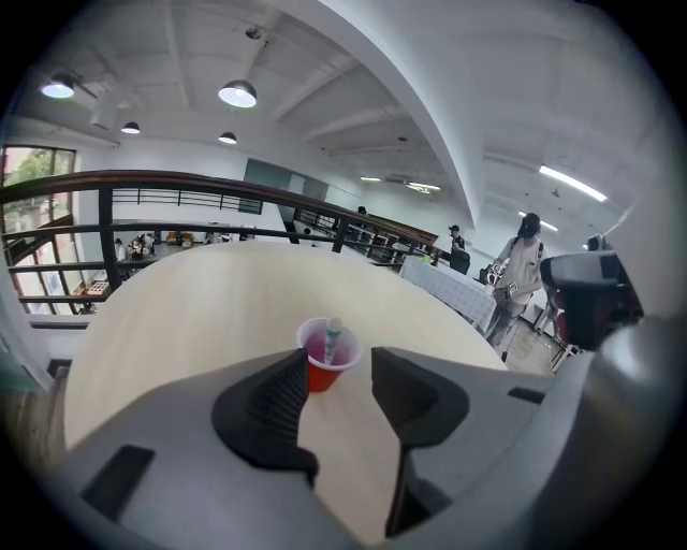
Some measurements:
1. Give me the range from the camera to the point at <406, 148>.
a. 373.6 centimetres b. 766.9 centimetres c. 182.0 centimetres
a
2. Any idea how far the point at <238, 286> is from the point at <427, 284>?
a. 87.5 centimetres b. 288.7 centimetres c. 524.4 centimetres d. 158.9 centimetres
d
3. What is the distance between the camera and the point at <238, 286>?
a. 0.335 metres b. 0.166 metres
a
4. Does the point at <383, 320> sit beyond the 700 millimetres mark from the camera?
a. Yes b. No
b
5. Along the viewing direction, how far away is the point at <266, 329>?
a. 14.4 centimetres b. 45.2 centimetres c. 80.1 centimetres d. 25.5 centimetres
d
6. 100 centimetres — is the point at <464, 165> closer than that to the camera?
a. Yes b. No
b
